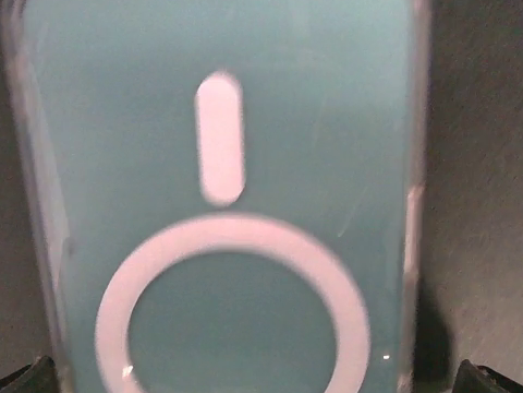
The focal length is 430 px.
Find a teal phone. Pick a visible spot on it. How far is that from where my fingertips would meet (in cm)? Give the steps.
Where the fingertips would meet: pixel (256, 387), depth ≈ 9.6 cm
Teal phone: pixel (220, 128), depth ≈ 7.7 cm
Ahead = object depth − fingertip depth = 7.7 − 9.6 = -1.9 cm
Right of the fingertips ≈ -0.7 cm
Down from the fingertips ≈ -5.3 cm
Straight-line distance = √(ahead² + right² + down²) = √((-1.9)² + (-0.7)² + (-5.3)²) = 5.7 cm
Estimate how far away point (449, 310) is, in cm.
9.7
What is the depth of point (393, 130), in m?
0.080
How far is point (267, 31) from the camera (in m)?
0.074
